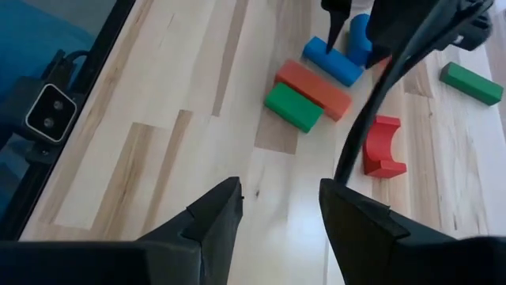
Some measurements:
- If the red arch were pushed a little toward the left edge of the frame, would it get farther from the centre?
1: yes
2: no
- 2: no
- Would light from a torch held at the red arch have to travel left or right across the picture to reach the orange bar @ (294,75)?
1: left
2: right
- 1: left
